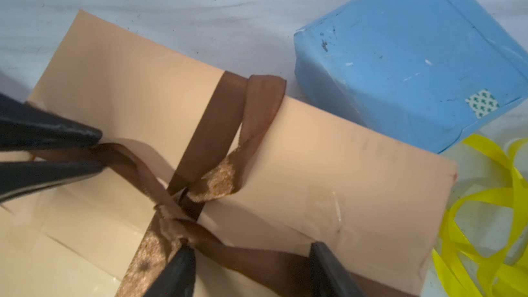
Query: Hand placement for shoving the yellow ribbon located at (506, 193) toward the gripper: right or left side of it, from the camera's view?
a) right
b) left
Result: a)
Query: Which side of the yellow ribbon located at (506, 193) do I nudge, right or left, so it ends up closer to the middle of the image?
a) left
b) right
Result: b)
